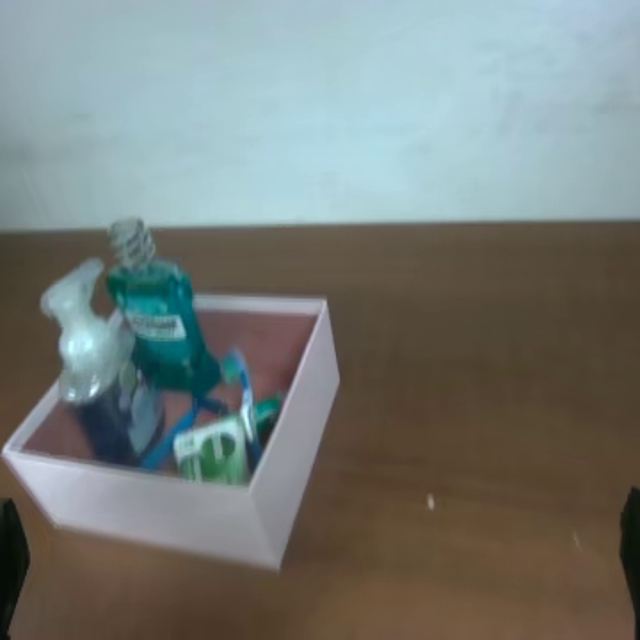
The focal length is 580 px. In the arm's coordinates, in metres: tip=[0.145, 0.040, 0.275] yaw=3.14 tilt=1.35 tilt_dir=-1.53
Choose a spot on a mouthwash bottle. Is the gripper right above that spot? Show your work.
Mouthwash bottle: pixel (150, 283)
Where the gripper would land: below the image
Error right in the image ≈ -0.154 m
Error up in the image ≈ 0.338 m
Image right, in the arm's axes = (cos(yaw), sin(yaw)) = (cos(3.14), sin(3.14)) = (-1.000, 0.002)
Image up, in the arm's axes = (-sin(yaw), cos(yaw)) = (-0.002, -1.000)
Move = error right × image right + error up × image up = -0.154 × (-1.000, 0.002) + 0.338 × (-0.002, -1.000) = (0.153, -0.338) m
New position = tip + move = (0.145, 0.040) + (0.153, -0.338) = (0.298, -0.298) m
Length of the move = √(0.153² + (-0.338)²) = 0.371 m
Lined up (within 0.02 m)? 0.371 ≥ 0.02, so no
